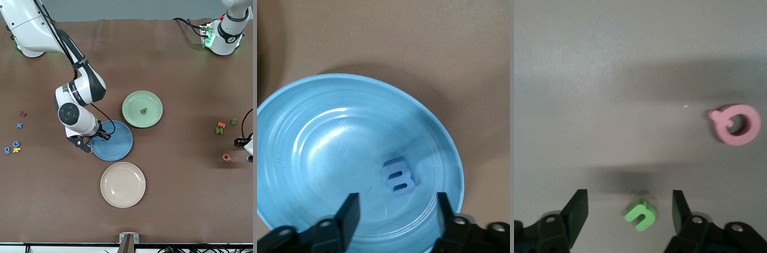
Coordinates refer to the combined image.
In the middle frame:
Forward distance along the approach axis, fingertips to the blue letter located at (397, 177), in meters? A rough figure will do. 0.03m
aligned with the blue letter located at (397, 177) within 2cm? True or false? True
